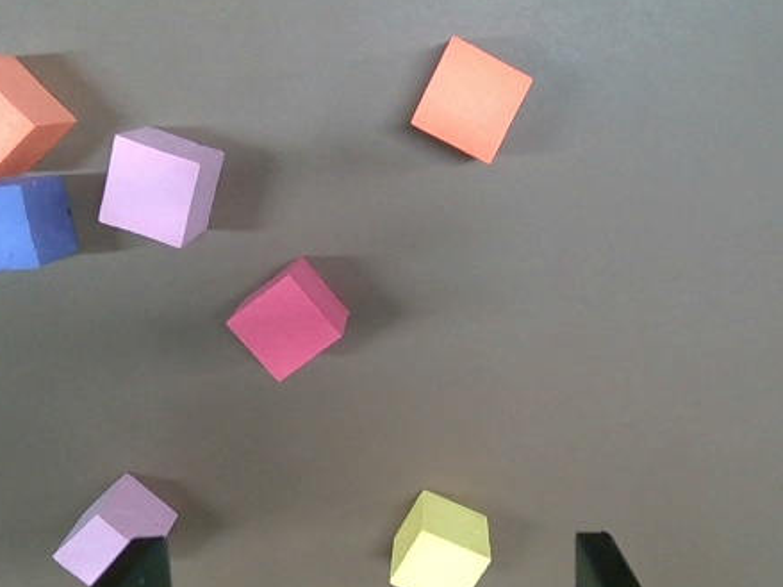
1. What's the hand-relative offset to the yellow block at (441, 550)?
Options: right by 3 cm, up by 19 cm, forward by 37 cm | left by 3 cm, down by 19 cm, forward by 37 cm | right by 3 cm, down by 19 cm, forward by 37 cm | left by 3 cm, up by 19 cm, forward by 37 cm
right by 3 cm, down by 19 cm, forward by 37 cm
